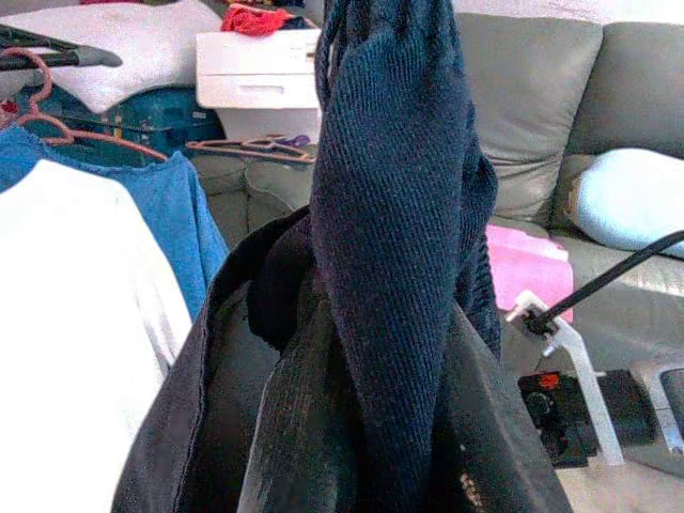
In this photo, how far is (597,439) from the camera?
260 millimetres

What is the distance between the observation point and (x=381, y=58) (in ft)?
0.223

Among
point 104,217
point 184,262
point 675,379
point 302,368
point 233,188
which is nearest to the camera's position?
point 302,368

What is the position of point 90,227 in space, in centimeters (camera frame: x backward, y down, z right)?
(-57.5, -3.9, -34.0)

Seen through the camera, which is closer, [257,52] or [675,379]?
[675,379]

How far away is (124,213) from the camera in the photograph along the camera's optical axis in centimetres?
59.1

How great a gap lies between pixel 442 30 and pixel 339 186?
35mm

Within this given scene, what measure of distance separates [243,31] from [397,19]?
3.705ft

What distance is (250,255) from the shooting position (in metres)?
0.124

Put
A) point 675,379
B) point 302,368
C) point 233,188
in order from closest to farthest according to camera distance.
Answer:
1. point 302,368
2. point 675,379
3. point 233,188

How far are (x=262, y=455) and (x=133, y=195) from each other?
681 mm

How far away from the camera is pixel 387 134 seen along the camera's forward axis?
0.064 meters

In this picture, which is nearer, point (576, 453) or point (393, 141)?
point (393, 141)

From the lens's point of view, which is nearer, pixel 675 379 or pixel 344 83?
pixel 344 83

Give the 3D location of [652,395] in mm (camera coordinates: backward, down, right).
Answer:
(-257, 84, 186)

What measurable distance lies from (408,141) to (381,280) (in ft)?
0.071

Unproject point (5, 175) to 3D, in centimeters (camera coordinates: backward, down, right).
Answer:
(-53.0, -10.0, -41.8)

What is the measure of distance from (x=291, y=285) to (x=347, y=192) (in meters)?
0.057

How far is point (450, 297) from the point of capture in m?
0.062

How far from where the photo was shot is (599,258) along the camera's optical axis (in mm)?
1044

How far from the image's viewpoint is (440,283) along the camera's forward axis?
0.197 ft

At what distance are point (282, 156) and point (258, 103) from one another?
164mm

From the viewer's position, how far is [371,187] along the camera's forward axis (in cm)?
6.1
